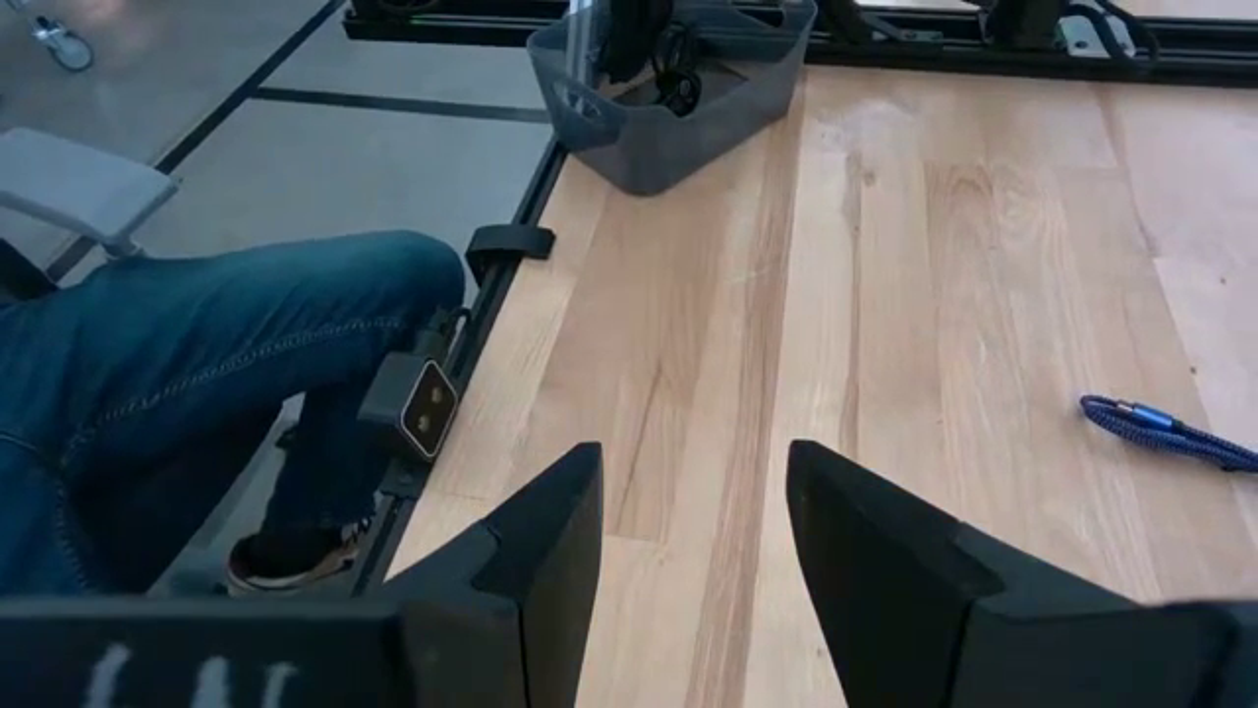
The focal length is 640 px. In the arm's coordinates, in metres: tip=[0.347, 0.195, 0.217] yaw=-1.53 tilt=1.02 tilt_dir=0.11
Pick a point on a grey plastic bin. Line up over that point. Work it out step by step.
Grey plastic bin: pixel (643, 146)
Spot straight below the gripper: (712, 700)
Offset right in the image: about -0.021 m
Offset up in the image: about 0.340 m
Image right, in the arm's axes = (cos(yaw), sin(yaw)) = (cos(-1.53), sin(-1.53)) = (0.041, -0.999)
Image up, in the arm's axes = (-sin(yaw), cos(yaw)) = (0.999, 0.041)
Move = offset right * image right + offset up * image up = -0.021 * (0.041, -0.999) + 0.340 * (0.999, 0.041) = (0.339, 0.035) m
Goal = tip + move = (0.347, 0.195) + (0.339, 0.035) = (0.686, 0.230) m
Length of the move = sqrt(0.339^2 + 0.035^2) = 0.341 m
Lined up already (within 0.02 m)? 0.341 >= 0.02, so no
